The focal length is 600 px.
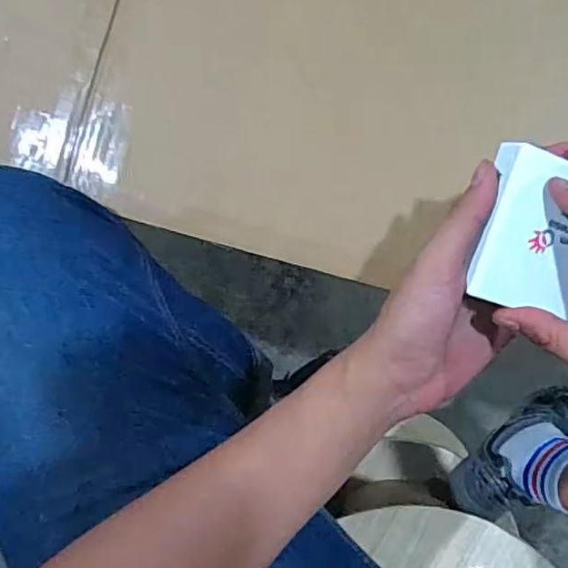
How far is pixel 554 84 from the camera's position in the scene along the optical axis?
0.48 metres

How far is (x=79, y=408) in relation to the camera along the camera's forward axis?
0.39 metres

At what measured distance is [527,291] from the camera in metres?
0.33

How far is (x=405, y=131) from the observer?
49.7cm

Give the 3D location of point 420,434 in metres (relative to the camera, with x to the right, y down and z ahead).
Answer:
(0.261, 0.285, 1.096)

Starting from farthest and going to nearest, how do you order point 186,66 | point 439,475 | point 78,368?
point 439,475 > point 186,66 > point 78,368

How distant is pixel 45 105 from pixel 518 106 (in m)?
0.38

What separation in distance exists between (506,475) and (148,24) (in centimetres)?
60.7

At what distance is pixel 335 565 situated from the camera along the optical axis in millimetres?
415

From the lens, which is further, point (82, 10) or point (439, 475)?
point (439, 475)

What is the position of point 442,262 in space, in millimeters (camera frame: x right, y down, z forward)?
(86, -11, 317)

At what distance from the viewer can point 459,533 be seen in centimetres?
50.9

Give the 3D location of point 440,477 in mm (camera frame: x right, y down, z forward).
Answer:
(217, 268, 799)

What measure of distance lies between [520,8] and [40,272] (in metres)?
0.41

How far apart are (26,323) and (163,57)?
23.7 centimetres

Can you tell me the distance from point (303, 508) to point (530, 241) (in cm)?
19.7

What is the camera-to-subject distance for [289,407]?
0.34 m

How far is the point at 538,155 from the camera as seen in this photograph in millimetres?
314

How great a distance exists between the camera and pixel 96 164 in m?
0.49

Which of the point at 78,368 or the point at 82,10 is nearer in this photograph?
the point at 78,368

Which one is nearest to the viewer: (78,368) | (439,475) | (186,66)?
(78,368)

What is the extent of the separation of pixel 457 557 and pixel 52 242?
1.360 ft
